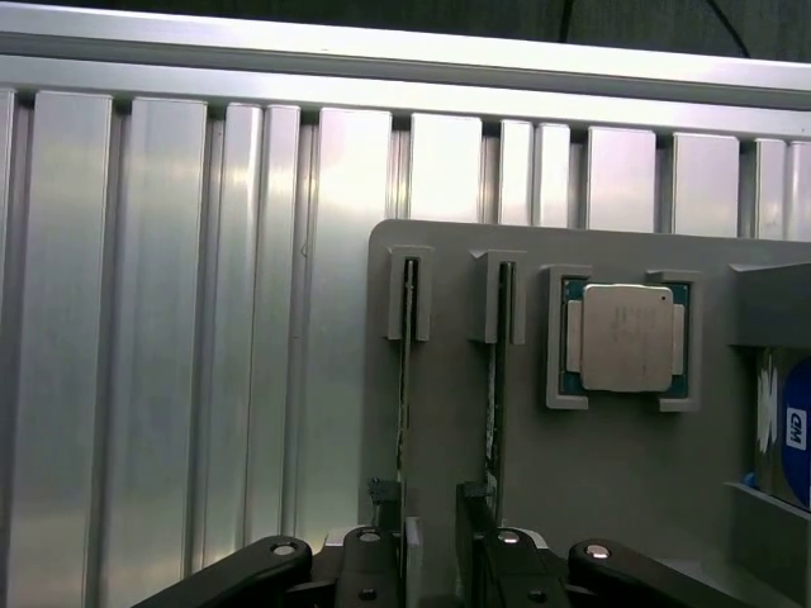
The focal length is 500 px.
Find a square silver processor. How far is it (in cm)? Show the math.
Location: (626, 332)
Edges: (627, 285), (627, 392)
Size in the image = 392 - 285 = 107 px
Physical size ≈ 4.3 cm
Depth = focal length * physical size / size in the image = 500 * 4.3 / 107 = 20.1 cm
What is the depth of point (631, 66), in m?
0.224
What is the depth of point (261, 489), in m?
0.205
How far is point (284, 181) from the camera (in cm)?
21.1
